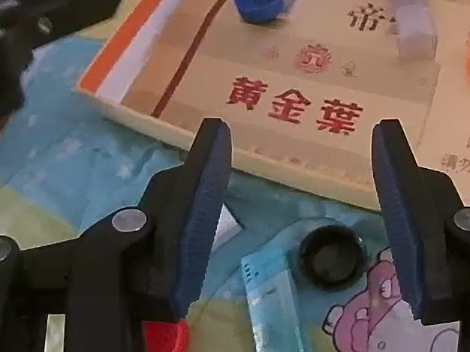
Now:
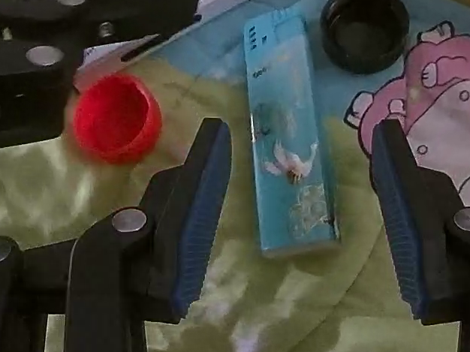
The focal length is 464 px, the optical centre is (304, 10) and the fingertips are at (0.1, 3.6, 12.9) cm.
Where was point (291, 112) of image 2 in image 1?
[281, 331]
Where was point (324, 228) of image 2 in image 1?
out of view
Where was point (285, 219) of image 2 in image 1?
out of view
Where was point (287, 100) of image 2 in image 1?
[277, 322]
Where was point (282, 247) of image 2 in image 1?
out of view
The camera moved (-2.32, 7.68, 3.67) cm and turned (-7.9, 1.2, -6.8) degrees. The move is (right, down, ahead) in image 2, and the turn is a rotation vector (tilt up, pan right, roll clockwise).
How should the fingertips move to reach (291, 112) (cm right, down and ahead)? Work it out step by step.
Match in image 1: (281, 331)
Lens distortion: too large to triangulate
Estimated depth: about 13.8 cm
Right of the camera = (x - centre x) * depth / focal length = (291 - 304) * 13.8 / 464 = -0.4 cm
Down from the camera = (y - centre y) * depth / focal length = (112 - 10) * 13.8 / 464 = 3.0 cm
Offset = (right, down, depth) - fingertips = (-0.4, 3.0, 13.8) - (0.1, 3.6, 12.9) = (-0.5, -0.6, 0.9) cm
Between the fingers? maybe
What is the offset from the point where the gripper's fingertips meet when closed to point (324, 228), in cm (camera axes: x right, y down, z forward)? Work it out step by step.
Match in image 1: out of view, so can't triangulate
Estimated depth: about 11.5 cm
Right of the camera: about 0.6 cm
Down from the camera: about 5.9 cm
Offset = (right, down, depth) - fingertips = (0.6, 5.9, 11.5) - (0.1, 3.6, 12.9) = (0.5, 2.3, -1.4) cm
Between the fingers? maybe
